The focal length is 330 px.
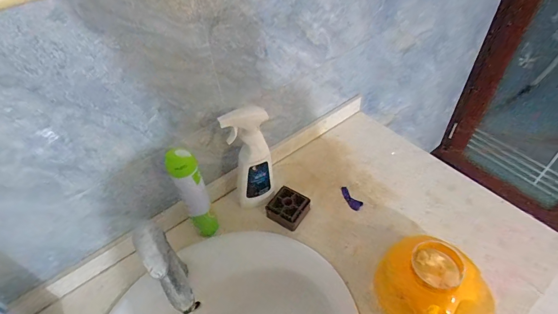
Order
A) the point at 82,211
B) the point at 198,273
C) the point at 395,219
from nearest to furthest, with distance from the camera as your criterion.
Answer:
the point at 82,211 → the point at 198,273 → the point at 395,219

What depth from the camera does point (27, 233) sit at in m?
0.560

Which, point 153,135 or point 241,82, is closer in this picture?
point 153,135

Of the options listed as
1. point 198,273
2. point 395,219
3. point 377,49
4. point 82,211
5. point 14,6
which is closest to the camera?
point 14,6

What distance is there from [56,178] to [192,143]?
24.6 centimetres

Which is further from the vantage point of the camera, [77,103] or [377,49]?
[377,49]

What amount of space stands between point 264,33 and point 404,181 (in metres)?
0.500

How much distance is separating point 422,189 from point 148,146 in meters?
0.643

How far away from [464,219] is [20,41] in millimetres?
870

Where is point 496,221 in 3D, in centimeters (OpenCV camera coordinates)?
(48.6, 14.4, 74.5)

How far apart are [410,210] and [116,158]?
2.112 ft

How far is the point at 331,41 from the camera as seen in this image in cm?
83.5

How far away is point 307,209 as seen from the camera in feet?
2.513

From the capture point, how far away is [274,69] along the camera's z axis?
73.3 centimetres

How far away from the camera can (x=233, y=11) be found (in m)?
0.590

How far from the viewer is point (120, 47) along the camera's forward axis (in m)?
0.486

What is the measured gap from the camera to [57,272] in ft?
2.123

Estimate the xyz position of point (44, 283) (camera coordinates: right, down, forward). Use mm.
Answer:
(-452, 244, 643)

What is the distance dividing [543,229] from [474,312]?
12.56 inches

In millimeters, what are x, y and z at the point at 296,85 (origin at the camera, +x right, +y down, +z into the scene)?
(43, -177, 819)

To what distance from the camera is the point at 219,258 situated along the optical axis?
690mm

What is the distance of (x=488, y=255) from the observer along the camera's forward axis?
68.8 centimetres

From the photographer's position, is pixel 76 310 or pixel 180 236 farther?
pixel 180 236
